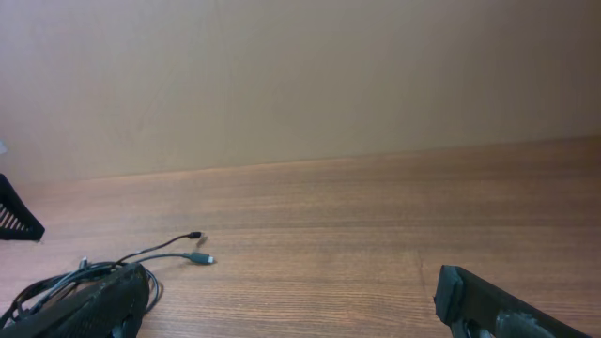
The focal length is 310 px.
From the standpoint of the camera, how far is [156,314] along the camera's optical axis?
32.8 centimetres

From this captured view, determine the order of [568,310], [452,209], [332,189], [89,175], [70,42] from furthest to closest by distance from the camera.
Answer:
1. [89,175]
2. [70,42]
3. [332,189]
4. [452,209]
5. [568,310]

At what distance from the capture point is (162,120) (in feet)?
2.139

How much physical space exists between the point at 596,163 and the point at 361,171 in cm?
35.2

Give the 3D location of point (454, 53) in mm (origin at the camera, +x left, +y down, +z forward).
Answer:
(-265, -193, 512)

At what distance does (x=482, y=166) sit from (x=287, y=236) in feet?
1.140

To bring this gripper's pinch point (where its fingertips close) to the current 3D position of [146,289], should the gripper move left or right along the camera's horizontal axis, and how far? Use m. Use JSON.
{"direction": "left", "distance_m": 0.047}

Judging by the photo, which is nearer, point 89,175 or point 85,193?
point 85,193

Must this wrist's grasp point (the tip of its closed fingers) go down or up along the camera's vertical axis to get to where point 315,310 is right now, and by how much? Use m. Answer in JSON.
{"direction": "down", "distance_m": 0.107}

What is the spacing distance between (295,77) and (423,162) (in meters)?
0.283

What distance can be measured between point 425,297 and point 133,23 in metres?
0.645

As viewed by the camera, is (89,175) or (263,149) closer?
(263,149)

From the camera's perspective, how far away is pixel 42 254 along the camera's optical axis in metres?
0.474

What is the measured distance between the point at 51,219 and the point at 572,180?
886mm

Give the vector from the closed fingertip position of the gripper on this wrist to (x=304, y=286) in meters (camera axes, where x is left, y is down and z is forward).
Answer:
(-0.008, 0.095, 0.237)

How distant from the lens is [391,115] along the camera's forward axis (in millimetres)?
577

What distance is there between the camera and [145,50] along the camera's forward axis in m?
0.586

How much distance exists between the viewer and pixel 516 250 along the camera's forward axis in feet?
1.084

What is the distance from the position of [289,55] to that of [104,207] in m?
0.461

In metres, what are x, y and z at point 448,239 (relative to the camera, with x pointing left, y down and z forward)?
(-0.180, 0.086, 0.362)

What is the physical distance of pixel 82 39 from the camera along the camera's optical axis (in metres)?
0.594

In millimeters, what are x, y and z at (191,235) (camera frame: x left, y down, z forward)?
(153, 97, 437)

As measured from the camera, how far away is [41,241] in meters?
0.511

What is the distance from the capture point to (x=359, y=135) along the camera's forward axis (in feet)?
1.982

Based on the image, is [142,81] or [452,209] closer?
[452,209]

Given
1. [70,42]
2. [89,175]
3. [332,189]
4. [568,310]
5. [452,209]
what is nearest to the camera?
[568,310]

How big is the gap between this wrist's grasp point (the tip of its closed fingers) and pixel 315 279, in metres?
0.261
